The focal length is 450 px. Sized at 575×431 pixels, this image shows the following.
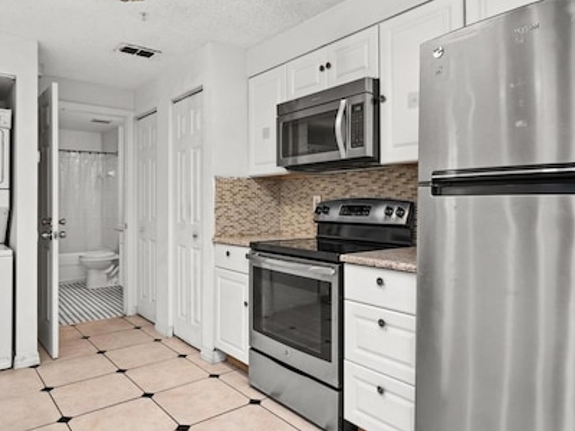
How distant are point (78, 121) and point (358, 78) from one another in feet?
13.4

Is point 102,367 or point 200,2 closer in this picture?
point 200,2

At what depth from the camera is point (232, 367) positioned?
3.15 metres

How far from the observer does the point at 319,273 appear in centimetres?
227

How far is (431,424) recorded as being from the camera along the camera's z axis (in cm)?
168

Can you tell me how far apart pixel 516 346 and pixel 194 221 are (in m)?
2.46

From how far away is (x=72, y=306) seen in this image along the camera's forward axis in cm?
481

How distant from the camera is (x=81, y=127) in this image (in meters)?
5.92

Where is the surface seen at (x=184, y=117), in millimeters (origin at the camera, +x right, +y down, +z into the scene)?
(-832, -794, 3571)

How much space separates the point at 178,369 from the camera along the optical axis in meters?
3.06

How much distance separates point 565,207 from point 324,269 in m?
1.14

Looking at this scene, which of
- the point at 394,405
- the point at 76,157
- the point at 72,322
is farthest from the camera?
the point at 76,157

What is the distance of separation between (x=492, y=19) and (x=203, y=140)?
7.20 feet

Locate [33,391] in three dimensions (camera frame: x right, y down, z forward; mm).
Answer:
(-1537, 1062, 2675)

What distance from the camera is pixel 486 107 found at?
1508 mm

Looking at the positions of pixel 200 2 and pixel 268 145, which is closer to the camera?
pixel 200 2

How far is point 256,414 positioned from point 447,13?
2224 millimetres

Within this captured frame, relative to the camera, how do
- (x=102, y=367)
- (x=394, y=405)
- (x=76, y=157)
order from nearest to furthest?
(x=394, y=405) → (x=102, y=367) → (x=76, y=157)

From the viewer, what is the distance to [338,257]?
218 centimetres

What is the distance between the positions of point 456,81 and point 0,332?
10.3 ft

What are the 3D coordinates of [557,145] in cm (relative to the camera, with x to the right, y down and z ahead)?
(78, -21, 135)

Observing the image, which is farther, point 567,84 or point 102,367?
point 102,367

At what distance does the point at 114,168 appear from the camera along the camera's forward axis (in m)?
6.46
